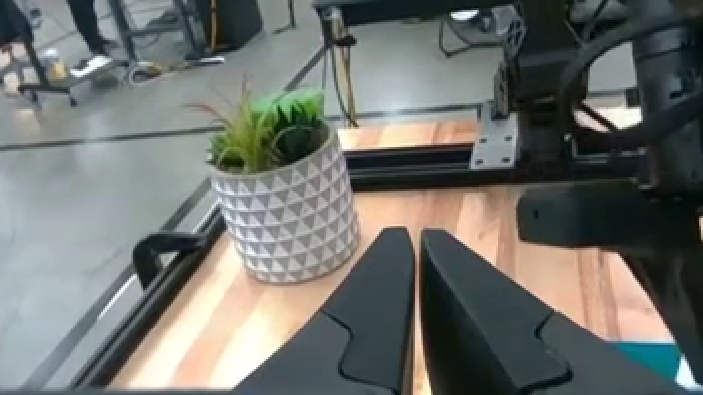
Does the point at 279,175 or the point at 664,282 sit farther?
the point at 279,175

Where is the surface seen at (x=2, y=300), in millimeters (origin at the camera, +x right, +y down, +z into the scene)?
(-1182, 347, 2213)

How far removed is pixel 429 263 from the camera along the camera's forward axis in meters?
0.094

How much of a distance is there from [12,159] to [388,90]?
6.589ft

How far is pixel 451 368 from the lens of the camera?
0.084 meters

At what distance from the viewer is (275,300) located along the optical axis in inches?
24.77

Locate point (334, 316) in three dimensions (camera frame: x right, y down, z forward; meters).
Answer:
(-0.002, 0.013, 0.074)

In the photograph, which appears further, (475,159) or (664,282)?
(475,159)

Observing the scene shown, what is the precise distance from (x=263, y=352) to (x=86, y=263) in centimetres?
196.3

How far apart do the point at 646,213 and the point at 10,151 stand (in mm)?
3774

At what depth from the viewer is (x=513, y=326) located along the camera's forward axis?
72 millimetres

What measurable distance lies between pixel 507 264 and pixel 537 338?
0.549 m

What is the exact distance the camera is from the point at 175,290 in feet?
2.191

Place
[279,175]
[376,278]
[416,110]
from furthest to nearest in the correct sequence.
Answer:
[416,110], [279,175], [376,278]

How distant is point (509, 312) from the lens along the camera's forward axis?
75 millimetres

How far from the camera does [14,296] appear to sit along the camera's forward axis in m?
2.223

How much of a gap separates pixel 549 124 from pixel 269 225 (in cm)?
31.9

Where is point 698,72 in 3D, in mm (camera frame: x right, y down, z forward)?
(159, -57, 288)

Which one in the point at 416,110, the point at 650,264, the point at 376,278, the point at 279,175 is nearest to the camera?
the point at 376,278

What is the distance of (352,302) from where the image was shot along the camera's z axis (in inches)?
3.14

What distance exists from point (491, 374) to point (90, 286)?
230.5cm

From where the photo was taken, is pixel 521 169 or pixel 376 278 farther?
pixel 521 169

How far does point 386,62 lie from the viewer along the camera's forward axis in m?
3.597
